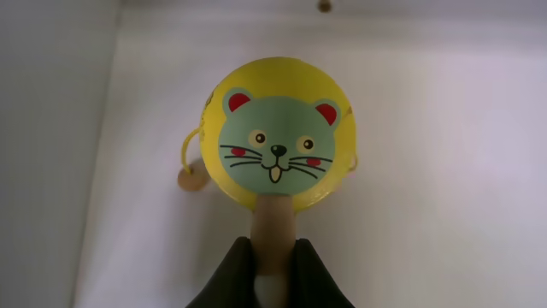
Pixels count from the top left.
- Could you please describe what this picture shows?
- A yellow rattle drum decorated with a cartoon animal face is seen against a pale surface, with its wooden handle between the dark fingers of a gripper.
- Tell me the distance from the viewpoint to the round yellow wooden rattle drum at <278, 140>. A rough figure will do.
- I'd estimate 4 in.
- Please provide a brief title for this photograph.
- Toy Above a Gripper
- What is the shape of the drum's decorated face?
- The drum's decorated face is round.
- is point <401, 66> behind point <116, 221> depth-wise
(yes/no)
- yes
